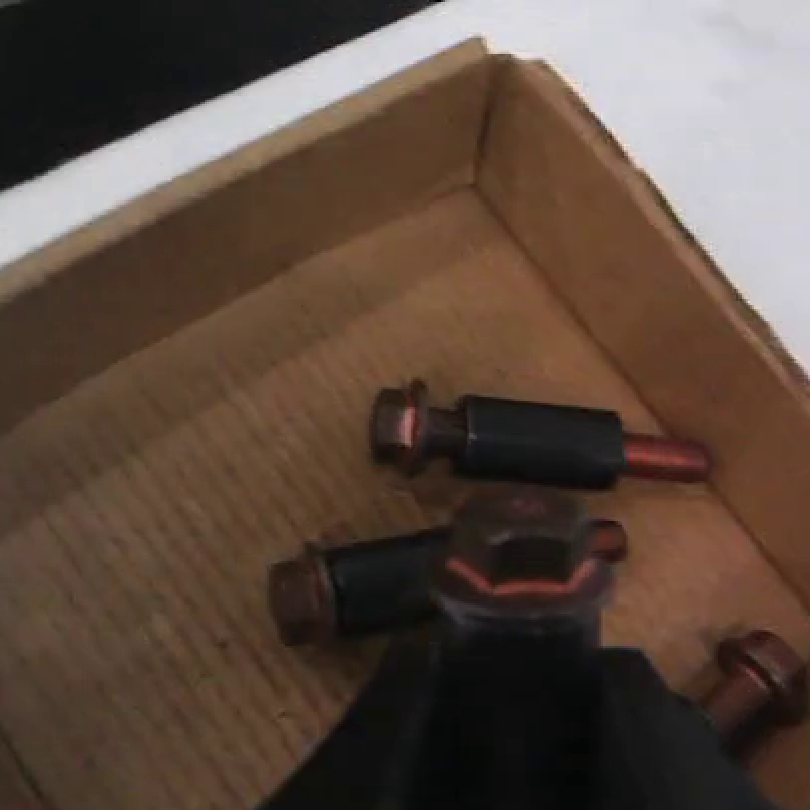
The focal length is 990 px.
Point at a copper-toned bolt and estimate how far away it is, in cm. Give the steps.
Pixel: (762, 686)
Edges: (706, 696), (804, 668)
Apparent size = √((804 - 706)² + (696 - 668)²) = 102 px
Real size ≈ 2.1 cm
Depth = focal length · real size / apparent size = 990 · 2.1 / 102 = 20.4 cm
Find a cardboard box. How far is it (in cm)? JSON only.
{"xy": [99, 436], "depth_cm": 19.9}
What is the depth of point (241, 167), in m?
0.183
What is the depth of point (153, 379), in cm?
20.5
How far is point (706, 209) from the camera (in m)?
0.256
